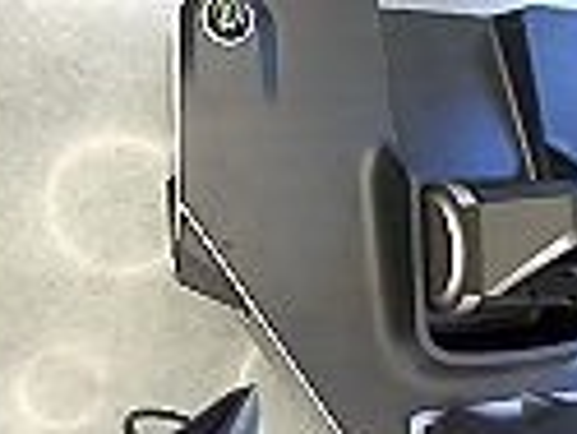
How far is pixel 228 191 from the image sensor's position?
423 millimetres

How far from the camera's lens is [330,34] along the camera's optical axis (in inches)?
18.15

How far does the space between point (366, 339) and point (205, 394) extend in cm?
42.9

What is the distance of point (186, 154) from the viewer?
1.394 ft

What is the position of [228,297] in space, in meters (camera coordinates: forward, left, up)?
(0.490, 0.068, -0.093)

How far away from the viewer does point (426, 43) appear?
53.2cm

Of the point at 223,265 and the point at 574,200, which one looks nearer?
the point at 574,200

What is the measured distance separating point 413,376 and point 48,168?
0.641 metres

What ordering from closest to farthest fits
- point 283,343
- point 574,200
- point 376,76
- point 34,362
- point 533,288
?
point 574,200
point 533,288
point 283,343
point 376,76
point 34,362

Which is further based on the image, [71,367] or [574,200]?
[71,367]

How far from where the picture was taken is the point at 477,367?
16.39 inches

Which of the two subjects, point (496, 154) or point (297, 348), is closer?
point (297, 348)

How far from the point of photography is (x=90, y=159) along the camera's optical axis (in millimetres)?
716

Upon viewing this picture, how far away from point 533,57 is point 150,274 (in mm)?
656

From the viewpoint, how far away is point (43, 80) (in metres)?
0.708

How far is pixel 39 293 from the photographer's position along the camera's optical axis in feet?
2.343

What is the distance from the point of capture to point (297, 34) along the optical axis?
0.457 m

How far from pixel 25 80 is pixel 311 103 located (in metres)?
0.526

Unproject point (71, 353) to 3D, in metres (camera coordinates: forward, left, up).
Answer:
(0.712, 0.353, -0.223)

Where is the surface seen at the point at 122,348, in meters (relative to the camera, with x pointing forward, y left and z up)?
(0.719, 0.275, -0.220)

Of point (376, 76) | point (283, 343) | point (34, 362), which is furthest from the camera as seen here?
point (34, 362)

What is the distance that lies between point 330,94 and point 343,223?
5.57 inches

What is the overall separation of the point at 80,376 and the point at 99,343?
58mm
